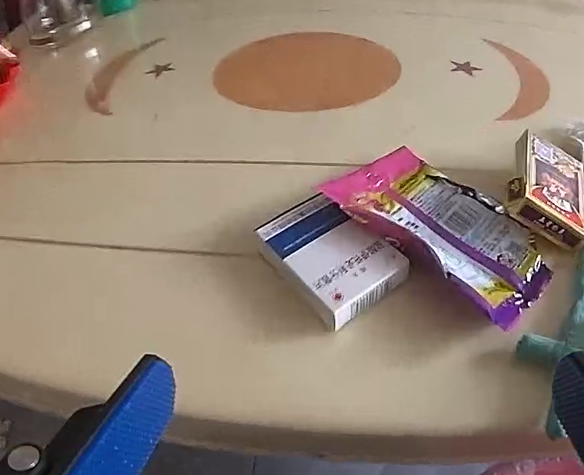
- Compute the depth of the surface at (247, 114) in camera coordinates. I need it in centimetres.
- 45.6 centimetres.
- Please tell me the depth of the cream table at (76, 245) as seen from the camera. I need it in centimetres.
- 35.6 centimetres.
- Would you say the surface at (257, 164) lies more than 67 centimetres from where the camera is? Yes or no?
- No.
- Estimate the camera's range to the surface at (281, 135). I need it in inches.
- 16.7 inches.
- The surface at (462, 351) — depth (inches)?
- 10.4 inches.
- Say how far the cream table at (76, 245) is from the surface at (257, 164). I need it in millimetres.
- 167 millimetres.
